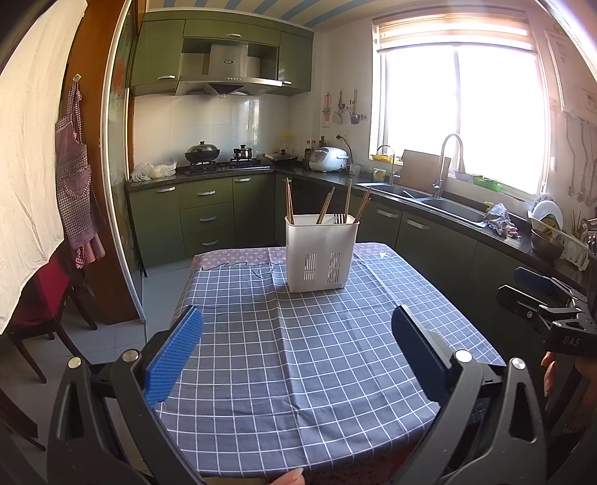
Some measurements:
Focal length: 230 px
Depth estimate for the surface at (462, 148), please.
[A] 0.3m [B] 0.5m [C] 0.9m [D] 0.6m
Answer: [C] 0.9m
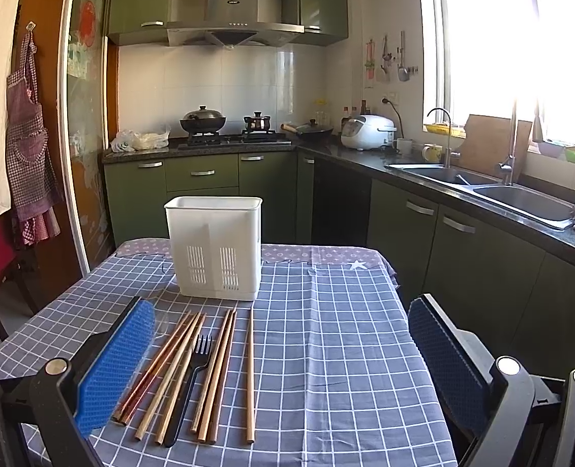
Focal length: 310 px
Depth estimate for the surface at (192, 109), please.
[A] 2.2m [B] 4.2m
Answer: [A] 2.2m
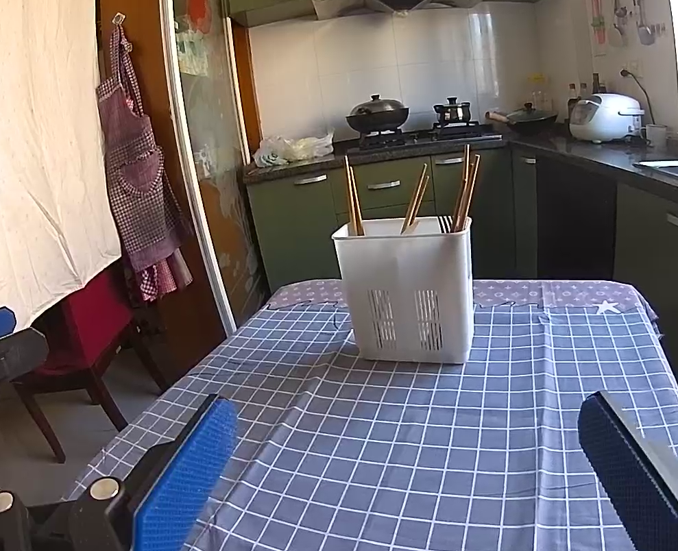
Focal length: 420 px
Depth estimate for the surface at (99, 55), please.
[A] 1.2m [B] 0.6m
Answer: [A] 1.2m
